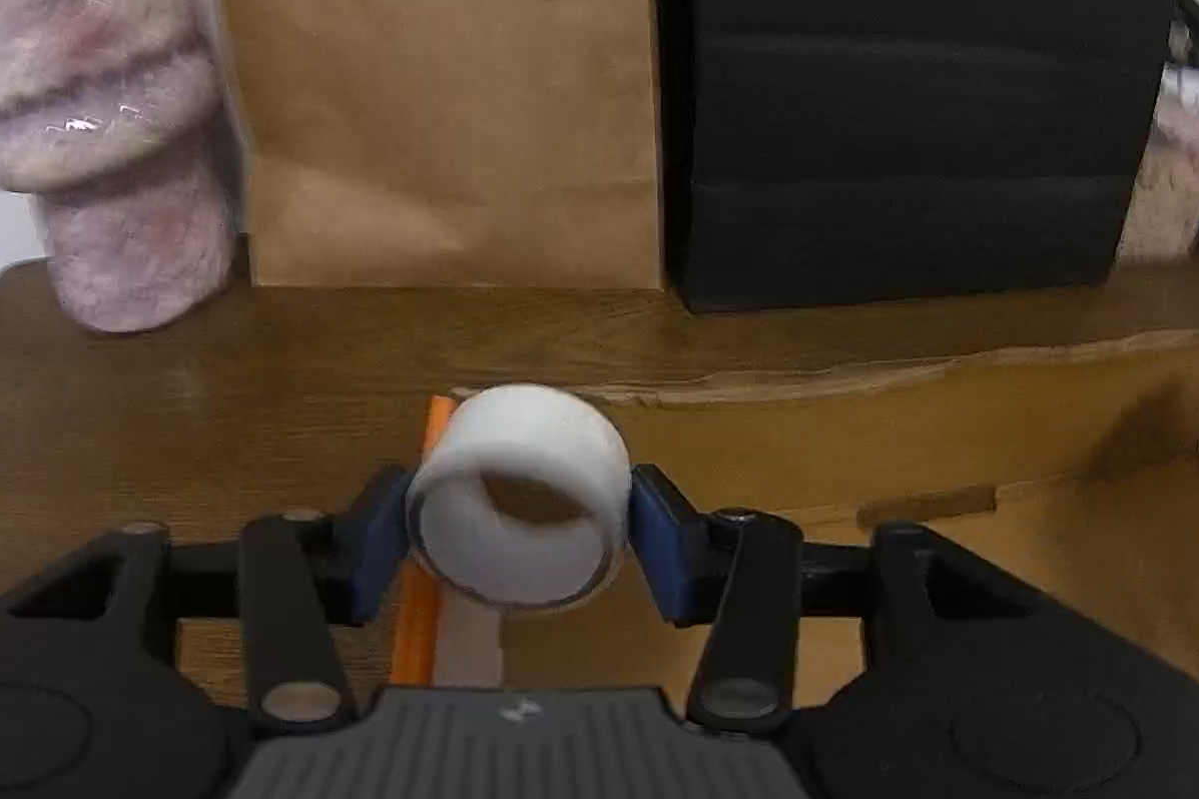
To grasp the tape roll at (x=541, y=437), what opening width is needed in cm? Leave out the unit.
4.0
